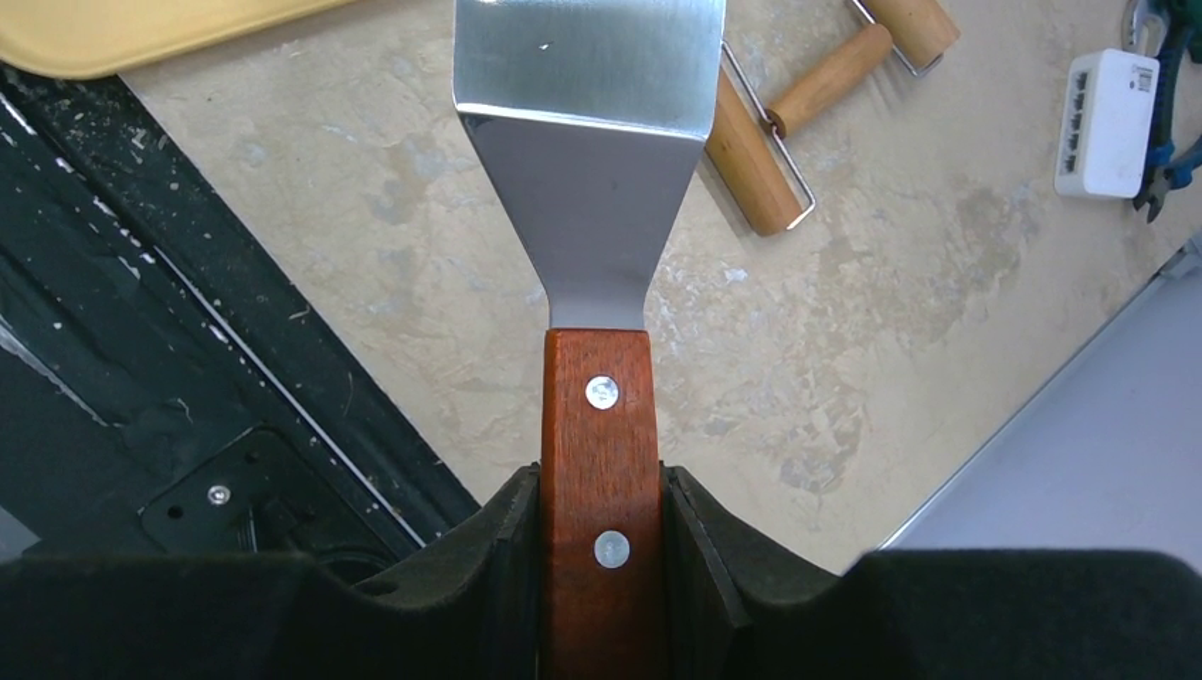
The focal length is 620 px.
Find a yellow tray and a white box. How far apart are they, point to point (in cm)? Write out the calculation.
Yellow tray: at (68, 38), depth ≈ 24.9 cm
White box: at (1111, 77), depth ≈ 44.8 cm
Gap in the image plane ≈ 59.6 cm
Depth gap = 44.8 − 24.9 = 19.9 cm
Total distance = √(gap in the image plane² + depth gap²) = √(59.6² + 19.9²) = 62.8 cm
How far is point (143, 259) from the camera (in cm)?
27.0
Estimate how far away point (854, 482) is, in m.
0.448
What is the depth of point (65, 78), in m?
0.246
